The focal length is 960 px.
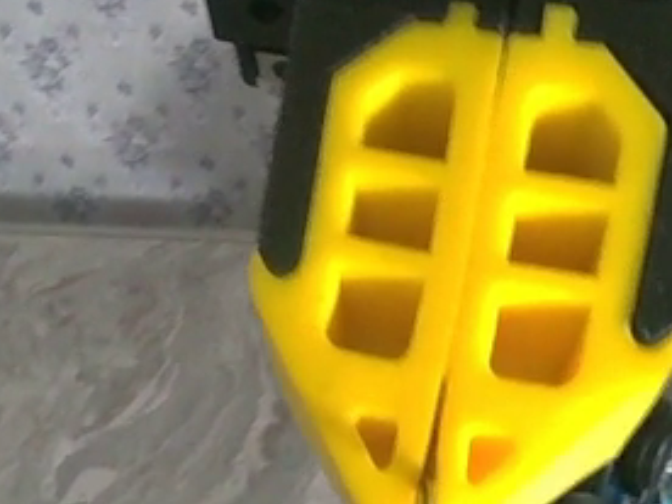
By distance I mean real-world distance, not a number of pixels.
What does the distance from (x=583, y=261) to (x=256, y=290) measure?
0.039 meters

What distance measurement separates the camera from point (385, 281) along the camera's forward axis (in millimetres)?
112

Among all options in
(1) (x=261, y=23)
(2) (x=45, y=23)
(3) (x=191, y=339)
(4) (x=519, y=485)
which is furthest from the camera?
(2) (x=45, y=23)

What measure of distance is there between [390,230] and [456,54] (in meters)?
0.022

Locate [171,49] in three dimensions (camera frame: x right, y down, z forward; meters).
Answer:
(-0.122, -0.149, 0.702)

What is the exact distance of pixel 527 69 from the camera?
0.112m

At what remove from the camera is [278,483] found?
51.8 centimetres

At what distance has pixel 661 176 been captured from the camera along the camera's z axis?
11.0cm

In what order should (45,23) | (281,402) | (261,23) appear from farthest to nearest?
1. (45,23)
2. (281,402)
3. (261,23)

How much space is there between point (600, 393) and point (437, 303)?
0.020 m

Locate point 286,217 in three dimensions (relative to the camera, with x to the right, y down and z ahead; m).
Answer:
(-0.006, -0.004, 0.113)

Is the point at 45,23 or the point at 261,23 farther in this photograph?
the point at 45,23

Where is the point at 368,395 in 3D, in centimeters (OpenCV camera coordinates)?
(0.4, 1.6, 10.9)

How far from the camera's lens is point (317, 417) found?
11.0 cm

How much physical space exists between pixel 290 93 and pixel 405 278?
26 mm

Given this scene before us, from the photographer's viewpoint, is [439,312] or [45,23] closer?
[439,312]

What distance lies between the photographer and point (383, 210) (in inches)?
4.55

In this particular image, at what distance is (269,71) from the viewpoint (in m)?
0.175

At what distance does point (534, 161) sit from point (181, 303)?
538mm

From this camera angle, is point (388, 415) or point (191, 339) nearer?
point (388, 415)

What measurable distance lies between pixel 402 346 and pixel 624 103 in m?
0.039

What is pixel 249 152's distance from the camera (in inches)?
29.54

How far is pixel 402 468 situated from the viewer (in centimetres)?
10.7
